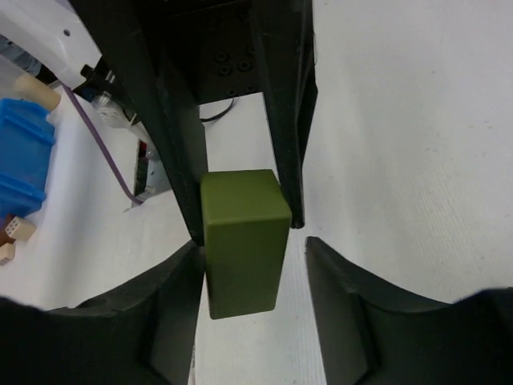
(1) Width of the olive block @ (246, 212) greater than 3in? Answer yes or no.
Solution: no
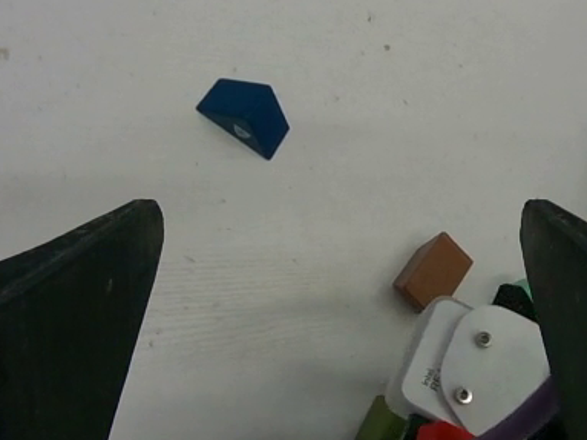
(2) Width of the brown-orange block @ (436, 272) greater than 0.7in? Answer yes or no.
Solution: yes
